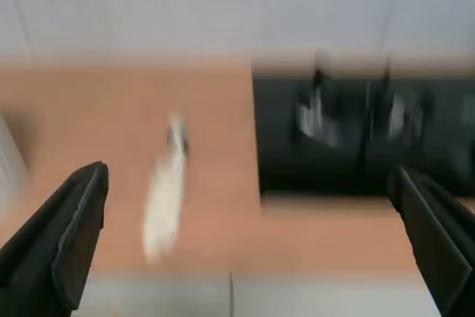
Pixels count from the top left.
The estimated width of the knife located at (164, 190) is 5.0 cm.
The camera is separated from the knife located at (164, 190) by 50.5 cm.
